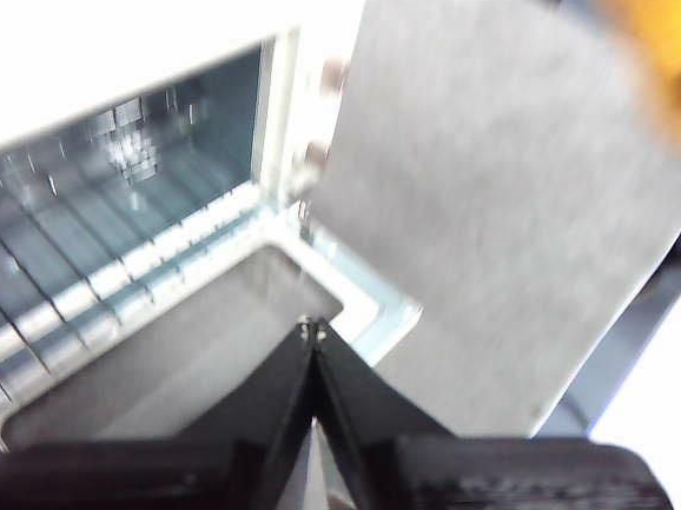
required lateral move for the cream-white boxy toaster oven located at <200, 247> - left
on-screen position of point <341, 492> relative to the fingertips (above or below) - below
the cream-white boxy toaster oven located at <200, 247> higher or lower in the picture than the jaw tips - higher
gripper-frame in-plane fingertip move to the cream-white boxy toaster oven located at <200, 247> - 9.0 cm left; 9.3 cm down
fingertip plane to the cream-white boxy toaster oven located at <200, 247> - 28.8 cm
